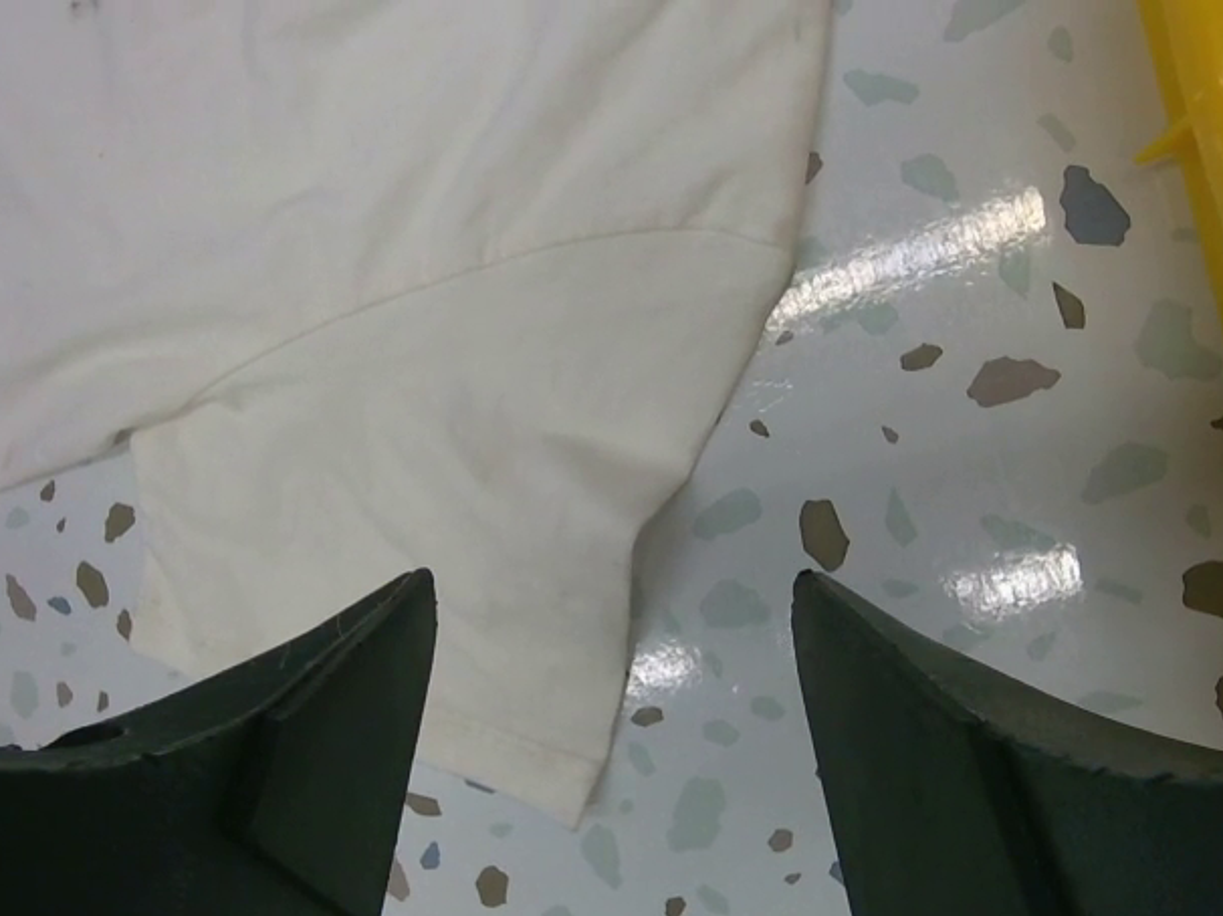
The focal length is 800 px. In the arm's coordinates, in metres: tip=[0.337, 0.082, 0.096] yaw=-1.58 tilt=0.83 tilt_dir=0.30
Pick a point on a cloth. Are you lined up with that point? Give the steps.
Cloth: at (412, 277)
Spot straight below the gripper: (707, 533)
Offset right in the image ≈ -0.092 m
Offset up in the image ≈ 0.076 m
Image right, in the arm's axes = (cos(yaw), sin(yaw)) = (cos(-1.58), sin(-1.58)) = (-0.009, -1.000)
Image up, in the arm's axes = (-sin(yaw), cos(yaw)) = (1.000, -0.009)
Move = offset right × image right + offset up × image up = -0.092 × (-0.009, -1.000) + 0.076 × (1.000, -0.009) = (0.077, 0.091) m
New position = tip + move = (0.337, 0.082) + (0.077, 0.091) = (0.414, 0.173) m
Length of the move = √(0.077² + 0.091²) = 0.119 m
Lined up (within 0.02 m)? 0.119 ≥ 0.02, so no
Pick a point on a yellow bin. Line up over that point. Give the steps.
Yellow bin: at (1197, 35)
Spot straight below the gripper: (707, 533)
Offset right in the image ≈ 0.096 m
Offset up in the image ≈ 0.097 m
Image right, in the arm's axes = (cos(yaw), sin(yaw)) = (cos(-1.58), sin(-1.58)) = (-0.009, -1.000)
Image up, in the arm's axes = (-sin(yaw), cos(yaw)) = (1.000, -0.009)
Move = offset right × image right + offset up × image up = 0.096 × (-0.009, -1.000) + 0.097 × (1.000, -0.009) = (0.096, -0.097) m
New position = tip + move = (0.337, 0.082) + (0.096, -0.097) = (0.433, -0.015) m
Length of the move = √(0.096² + (-0.097)²) = 0.136 m
Lined up before moving (within 0.02 m)? 0.136 ≥ 0.02, so no
